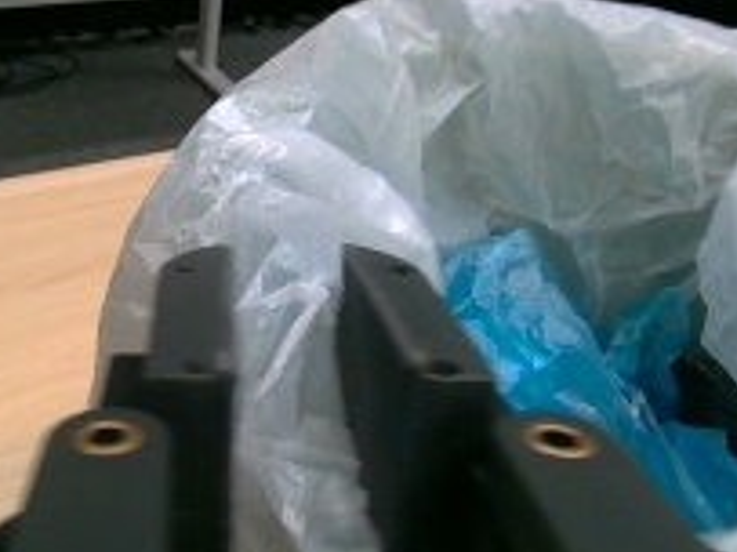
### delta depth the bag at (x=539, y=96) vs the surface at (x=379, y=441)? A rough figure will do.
6 inches.

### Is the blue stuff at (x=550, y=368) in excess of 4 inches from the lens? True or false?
True.

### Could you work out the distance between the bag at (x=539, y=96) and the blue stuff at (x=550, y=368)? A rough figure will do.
3 inches.

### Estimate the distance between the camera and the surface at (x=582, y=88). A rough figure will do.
10 inches.

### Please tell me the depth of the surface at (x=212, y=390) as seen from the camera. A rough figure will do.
3 inches.

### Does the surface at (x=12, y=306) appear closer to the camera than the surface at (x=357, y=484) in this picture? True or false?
False.

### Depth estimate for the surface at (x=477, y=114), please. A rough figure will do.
9 inches.

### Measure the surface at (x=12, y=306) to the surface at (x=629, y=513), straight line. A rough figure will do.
15 inches.

